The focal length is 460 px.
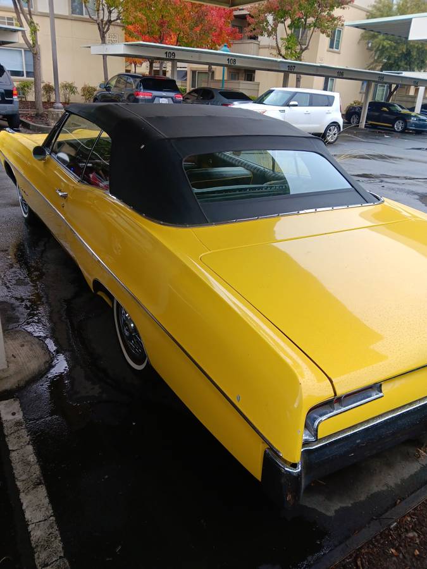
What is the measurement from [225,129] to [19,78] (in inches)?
880

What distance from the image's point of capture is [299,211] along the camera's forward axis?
9.39 feet

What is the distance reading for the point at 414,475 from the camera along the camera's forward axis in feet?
7.80

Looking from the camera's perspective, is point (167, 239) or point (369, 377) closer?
point (369, 377)

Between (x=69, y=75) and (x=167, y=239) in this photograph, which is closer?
(x=167, y=239)

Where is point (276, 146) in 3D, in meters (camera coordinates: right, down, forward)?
(0.43, -0.94, 3.12)

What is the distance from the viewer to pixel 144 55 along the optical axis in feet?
53.1

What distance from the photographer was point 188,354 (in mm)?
2010

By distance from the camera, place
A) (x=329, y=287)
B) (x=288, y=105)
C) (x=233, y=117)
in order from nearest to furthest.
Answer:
(x=329, y=287)
(x=233, y=117)
(x=288, y=105)

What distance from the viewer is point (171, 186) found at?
263 cm

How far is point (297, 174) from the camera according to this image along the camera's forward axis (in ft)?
10.4

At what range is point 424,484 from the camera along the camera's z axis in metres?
2.32

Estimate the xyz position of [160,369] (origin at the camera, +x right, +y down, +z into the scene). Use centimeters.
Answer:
(-27, 44, 235)

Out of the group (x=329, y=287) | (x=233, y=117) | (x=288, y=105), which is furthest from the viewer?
(x=288, y=105)

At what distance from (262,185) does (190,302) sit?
1316 mm

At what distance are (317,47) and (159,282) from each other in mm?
29535

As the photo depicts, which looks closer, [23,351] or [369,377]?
[369,377]

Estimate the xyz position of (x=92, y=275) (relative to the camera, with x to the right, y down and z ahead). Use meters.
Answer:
(-0.82, -0.06, 3.08)

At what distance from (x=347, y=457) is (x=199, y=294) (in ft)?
2.93

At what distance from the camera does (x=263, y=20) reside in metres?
23.7

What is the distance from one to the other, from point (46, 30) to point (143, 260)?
23404 millimetres

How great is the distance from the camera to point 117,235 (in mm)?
2689

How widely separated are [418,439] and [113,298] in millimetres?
2025
